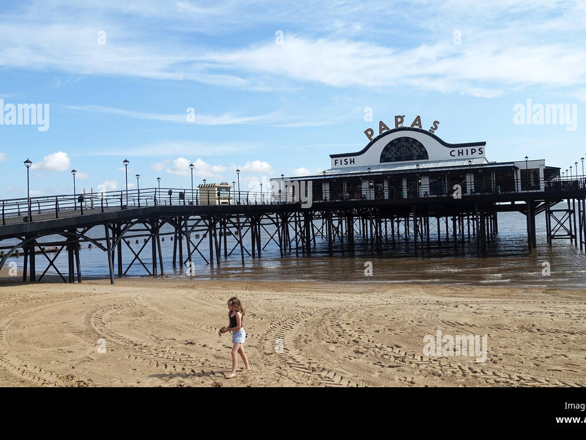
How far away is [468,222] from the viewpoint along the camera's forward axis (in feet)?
175

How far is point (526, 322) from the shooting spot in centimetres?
1282

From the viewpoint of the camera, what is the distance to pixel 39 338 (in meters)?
11.2

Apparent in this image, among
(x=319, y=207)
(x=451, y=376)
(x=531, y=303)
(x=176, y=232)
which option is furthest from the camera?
(x=319, y=207)

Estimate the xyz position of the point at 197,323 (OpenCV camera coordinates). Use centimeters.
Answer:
(-234, 253, 1307)

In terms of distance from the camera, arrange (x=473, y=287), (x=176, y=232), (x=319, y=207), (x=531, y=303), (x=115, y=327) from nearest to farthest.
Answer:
1. (x=115, y=327)
2. (x=531, y=303)
3. (x=473, y=287)
4. (x=176, y=232)
5. (x=319, y=207)

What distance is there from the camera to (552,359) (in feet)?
31.5

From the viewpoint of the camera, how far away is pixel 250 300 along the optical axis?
17.0m

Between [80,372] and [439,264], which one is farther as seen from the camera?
[439,264]

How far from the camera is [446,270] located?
96.7ft

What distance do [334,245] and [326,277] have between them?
25.4 meters

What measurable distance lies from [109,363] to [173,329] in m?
3.07

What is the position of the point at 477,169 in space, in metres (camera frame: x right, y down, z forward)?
(13.32, -3.62, 39.08)

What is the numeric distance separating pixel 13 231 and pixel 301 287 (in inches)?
457

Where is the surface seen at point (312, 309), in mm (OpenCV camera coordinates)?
(551, 2525, 15189)

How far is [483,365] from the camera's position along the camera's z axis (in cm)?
920

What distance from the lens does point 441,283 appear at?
24.4 metres

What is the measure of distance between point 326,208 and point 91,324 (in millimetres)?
30128

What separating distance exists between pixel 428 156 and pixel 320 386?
1607 inches

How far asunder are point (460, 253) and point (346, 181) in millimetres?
10474

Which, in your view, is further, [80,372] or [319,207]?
[319,207]

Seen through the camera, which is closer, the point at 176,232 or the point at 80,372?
the point at 80,372

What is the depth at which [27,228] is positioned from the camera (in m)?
20.0
